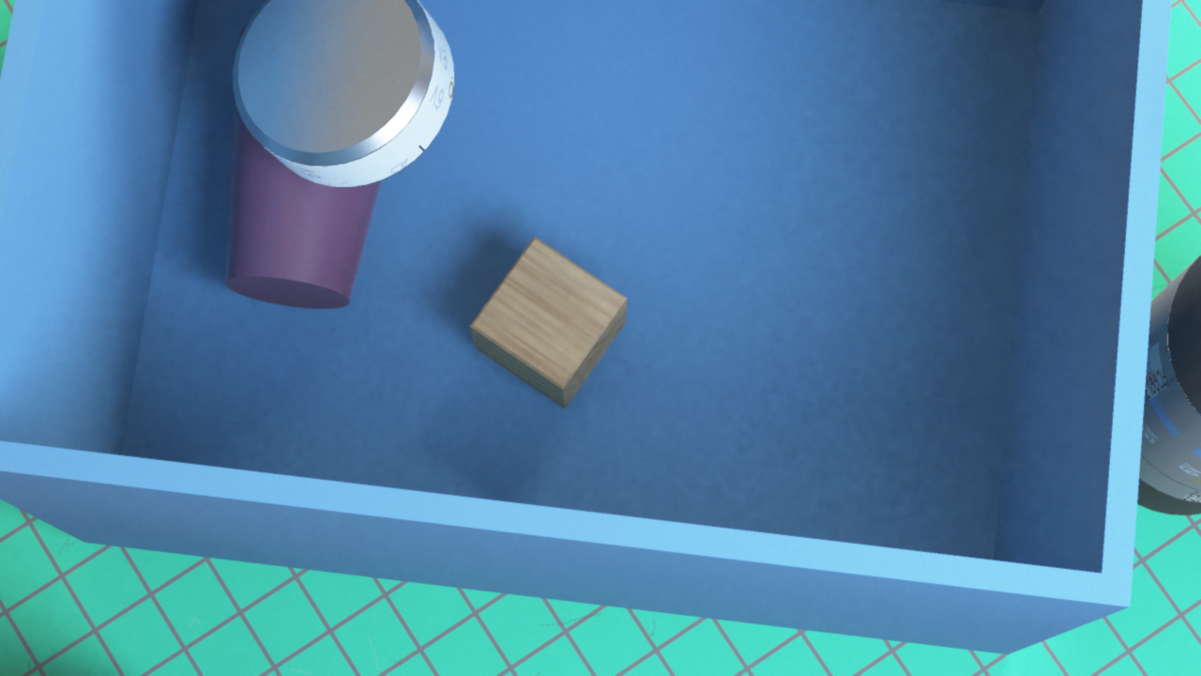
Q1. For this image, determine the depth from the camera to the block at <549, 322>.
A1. about 35.4 inches

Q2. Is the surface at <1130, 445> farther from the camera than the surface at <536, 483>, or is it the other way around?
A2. the surface at <536, 483>

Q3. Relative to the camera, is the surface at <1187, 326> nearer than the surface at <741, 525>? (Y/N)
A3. Y

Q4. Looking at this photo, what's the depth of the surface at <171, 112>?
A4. about 37.5 inches

